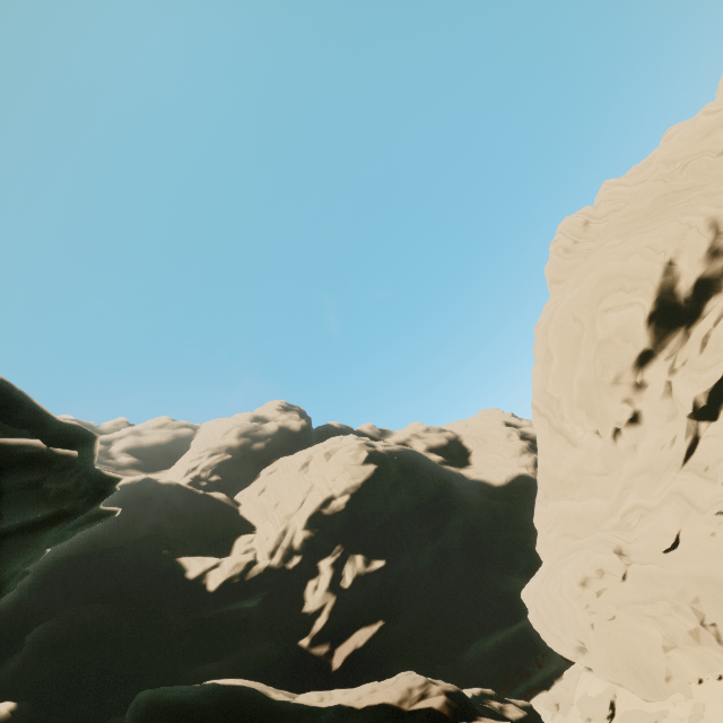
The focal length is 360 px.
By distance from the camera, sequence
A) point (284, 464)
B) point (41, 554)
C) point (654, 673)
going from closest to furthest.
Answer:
point (41, 554) → point (654, 673) → point (284, 464)

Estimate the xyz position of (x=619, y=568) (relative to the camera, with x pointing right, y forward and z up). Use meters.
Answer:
(14.36, 20.11, -11.53)

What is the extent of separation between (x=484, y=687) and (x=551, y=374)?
37.6m

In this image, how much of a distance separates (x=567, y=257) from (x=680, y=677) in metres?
33.4

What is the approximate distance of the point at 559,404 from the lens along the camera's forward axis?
2836 centimetres

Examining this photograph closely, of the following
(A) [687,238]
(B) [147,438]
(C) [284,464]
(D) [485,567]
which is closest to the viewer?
(A) [687,238]

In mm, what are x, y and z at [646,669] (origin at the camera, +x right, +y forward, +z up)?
(14092, 17859, -15208)

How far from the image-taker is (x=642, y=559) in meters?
20.0

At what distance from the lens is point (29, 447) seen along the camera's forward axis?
648cm

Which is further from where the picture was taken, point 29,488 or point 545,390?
point 545,390

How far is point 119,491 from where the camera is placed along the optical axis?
5344 cm

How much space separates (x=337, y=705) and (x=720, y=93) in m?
52.9

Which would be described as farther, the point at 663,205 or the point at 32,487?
the point at 663,205

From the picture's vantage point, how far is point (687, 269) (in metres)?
22.0

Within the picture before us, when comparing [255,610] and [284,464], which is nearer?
[255,610]

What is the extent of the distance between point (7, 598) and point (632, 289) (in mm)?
66008

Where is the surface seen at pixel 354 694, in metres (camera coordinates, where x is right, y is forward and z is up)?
(-0.25, 12.47, -11.48)

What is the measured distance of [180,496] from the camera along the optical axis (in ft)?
185

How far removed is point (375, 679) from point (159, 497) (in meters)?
38.4

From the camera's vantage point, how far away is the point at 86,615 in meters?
37.0

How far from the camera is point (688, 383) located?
20.2 meters

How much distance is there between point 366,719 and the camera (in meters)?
11.0

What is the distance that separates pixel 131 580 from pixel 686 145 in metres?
72.6
